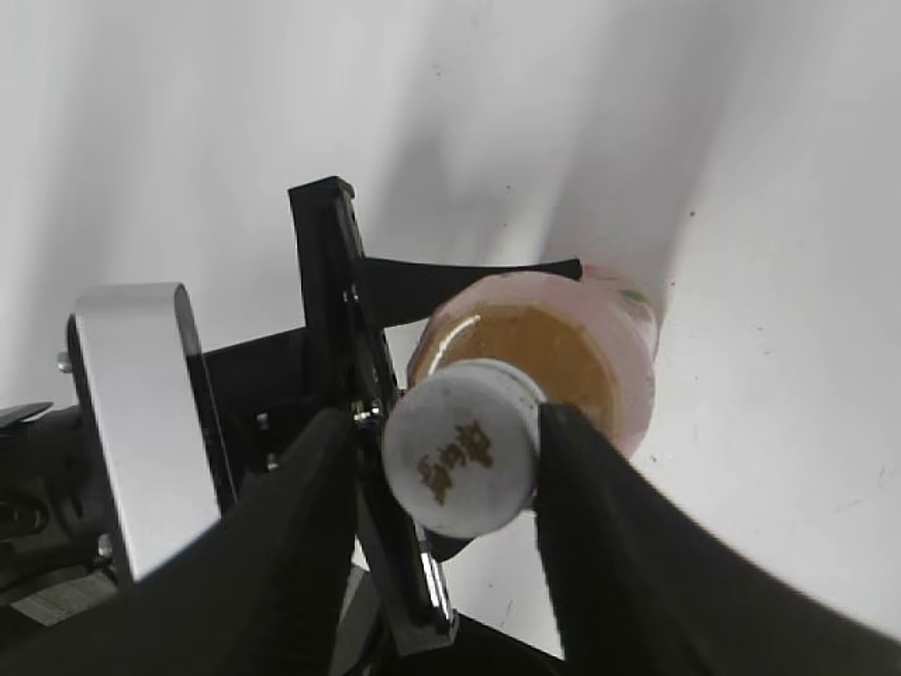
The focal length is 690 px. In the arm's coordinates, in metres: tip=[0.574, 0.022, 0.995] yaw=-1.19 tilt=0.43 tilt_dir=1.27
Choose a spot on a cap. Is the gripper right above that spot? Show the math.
Cap: at (461, 447)
Going straight down, the gripper lands at: (447, 457)
Offset right in the picture ~ 0.002 m
Offset up in the picture ~ 0.003 m
Picture right, in the arm's axes = (cos(yaw), sin(yaw)) = (cos(-1.19), sin(-1.19)) = (0.372, -0.928)
Picture up, in the arm's axes = (-sin(yaw), cos(yaw)) = (0.928, 0.372)
Move = offset right * picture right + offset up * picture up = 0.002 * (0.372, -0.928) + 0.003 * (0.928, 0.372) = (0.004, -0.001) m
New position = tip + move = (0.574, 0.022) + (0.004, -0.001) = (0.578, 0.021) m
Distance to move = sqrt(0.004**2 + (-0.001)**2) = 0.004 m
Lined up (within 0.02 m)? 0.004 < 0.02, so yes
